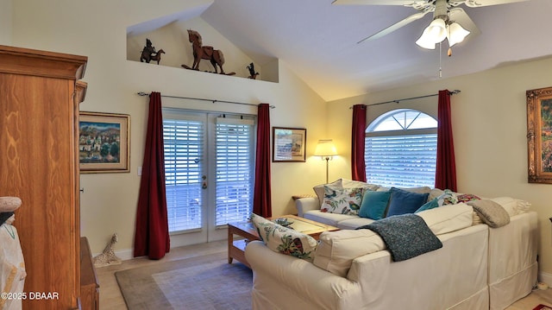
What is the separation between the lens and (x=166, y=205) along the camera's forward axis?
14.5 feet

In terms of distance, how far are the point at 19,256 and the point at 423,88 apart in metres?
4.69

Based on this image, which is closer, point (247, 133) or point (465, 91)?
point (465, 91)

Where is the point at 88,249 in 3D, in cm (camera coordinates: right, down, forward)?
(-118, 60, 202)

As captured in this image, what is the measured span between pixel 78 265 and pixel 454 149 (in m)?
4.28

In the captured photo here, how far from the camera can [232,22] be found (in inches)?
190

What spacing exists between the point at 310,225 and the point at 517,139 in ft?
8.22

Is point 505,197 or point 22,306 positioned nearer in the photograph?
point 22,306

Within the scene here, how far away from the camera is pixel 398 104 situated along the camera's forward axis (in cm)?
479

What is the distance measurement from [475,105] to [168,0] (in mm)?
4122

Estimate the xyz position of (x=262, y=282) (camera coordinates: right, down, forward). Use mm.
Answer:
(-95, 907, 2275)

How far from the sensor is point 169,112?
452 centimetres

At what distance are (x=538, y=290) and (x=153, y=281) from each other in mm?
3932

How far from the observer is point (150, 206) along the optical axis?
414cm

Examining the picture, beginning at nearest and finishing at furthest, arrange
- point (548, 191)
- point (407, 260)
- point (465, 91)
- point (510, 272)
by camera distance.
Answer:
1. point (407, 260)
2. point (510, 272)
3. point (548, 191)
4. point (465, 91)

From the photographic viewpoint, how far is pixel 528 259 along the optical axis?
121 inches

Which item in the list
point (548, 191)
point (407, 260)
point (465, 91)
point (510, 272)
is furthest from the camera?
point (465, 91)

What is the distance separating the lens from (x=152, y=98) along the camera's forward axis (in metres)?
4.17

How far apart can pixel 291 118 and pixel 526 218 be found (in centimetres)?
352

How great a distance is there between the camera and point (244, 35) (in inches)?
198

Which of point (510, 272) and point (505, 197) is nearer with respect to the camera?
point (510, 272)

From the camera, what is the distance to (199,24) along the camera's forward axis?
5.08m

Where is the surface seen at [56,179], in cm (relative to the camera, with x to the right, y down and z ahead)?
(-74, 8, 108)
